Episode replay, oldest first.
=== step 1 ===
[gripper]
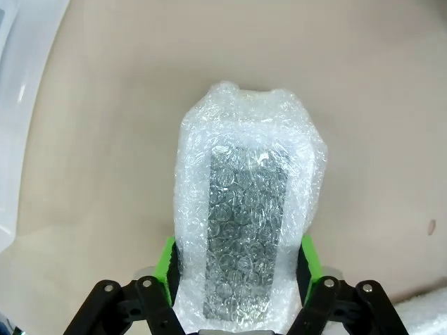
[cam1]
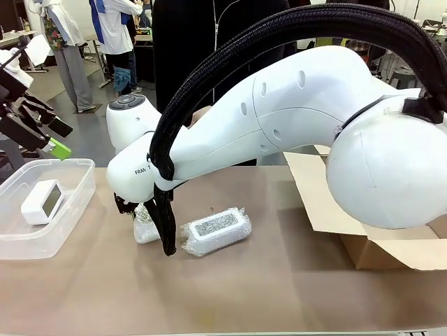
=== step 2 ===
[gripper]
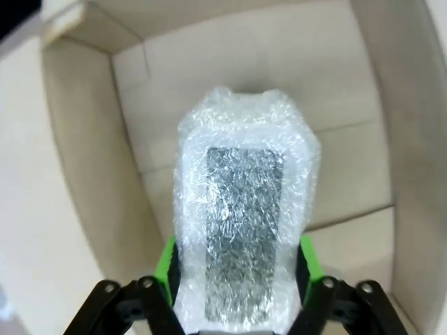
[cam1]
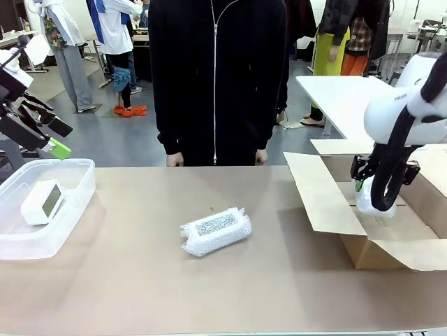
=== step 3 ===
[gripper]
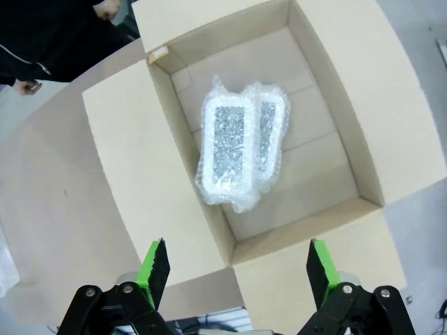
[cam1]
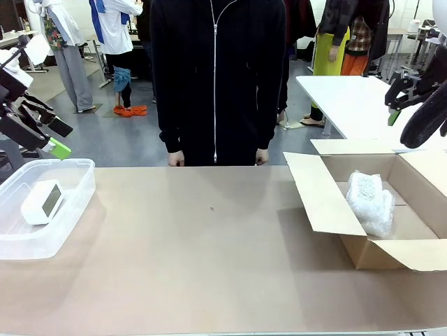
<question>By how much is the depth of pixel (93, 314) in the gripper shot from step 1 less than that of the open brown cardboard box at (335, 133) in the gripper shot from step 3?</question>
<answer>347 millimeters</answer>
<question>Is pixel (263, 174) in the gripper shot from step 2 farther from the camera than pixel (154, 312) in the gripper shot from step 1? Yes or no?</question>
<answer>yes</answer>
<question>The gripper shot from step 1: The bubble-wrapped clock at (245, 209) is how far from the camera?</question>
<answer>120 millimeters</answer>
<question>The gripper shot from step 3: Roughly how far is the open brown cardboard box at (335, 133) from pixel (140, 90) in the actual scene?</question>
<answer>335 millimeters</answer>
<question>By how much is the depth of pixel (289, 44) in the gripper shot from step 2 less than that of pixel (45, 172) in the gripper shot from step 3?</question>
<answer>323 millimeters</answer>
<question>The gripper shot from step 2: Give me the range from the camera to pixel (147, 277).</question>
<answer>101 millimeters</answer>
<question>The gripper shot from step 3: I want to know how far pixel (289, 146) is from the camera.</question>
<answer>437 millimeters</answer>
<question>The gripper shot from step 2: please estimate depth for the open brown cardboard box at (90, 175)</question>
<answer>164 millimeters</answer>
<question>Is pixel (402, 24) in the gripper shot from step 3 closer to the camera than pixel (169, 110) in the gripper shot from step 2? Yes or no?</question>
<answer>no</answer>
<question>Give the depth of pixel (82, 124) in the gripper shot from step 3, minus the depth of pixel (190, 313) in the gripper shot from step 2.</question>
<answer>371 millimeters</answer>
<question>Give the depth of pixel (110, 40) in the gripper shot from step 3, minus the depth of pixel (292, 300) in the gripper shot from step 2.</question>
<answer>537 millimeters</answer>
